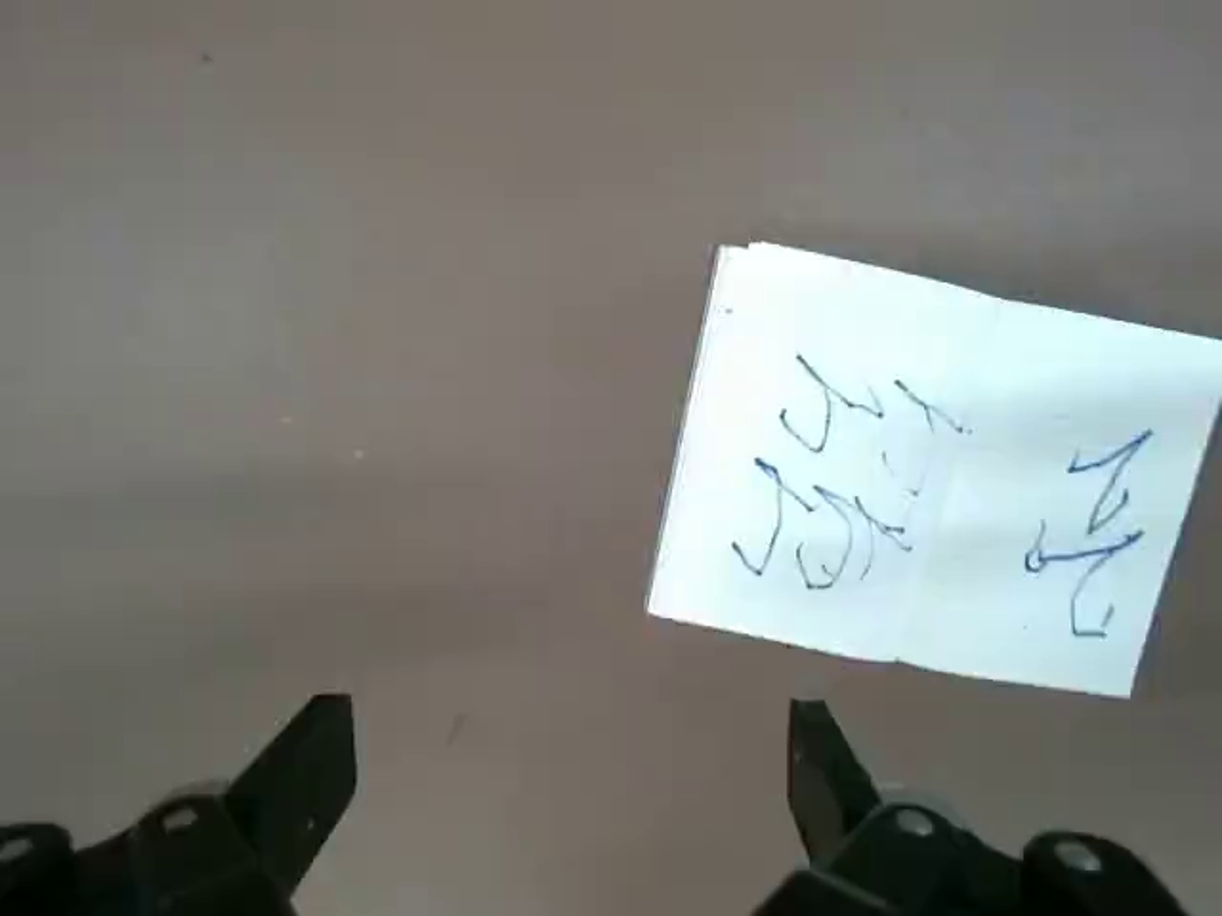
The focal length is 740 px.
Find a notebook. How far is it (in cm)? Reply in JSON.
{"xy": [930, 472], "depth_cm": 40.5}
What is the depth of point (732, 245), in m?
0.395
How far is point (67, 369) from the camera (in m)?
0.419
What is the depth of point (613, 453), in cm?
41.7
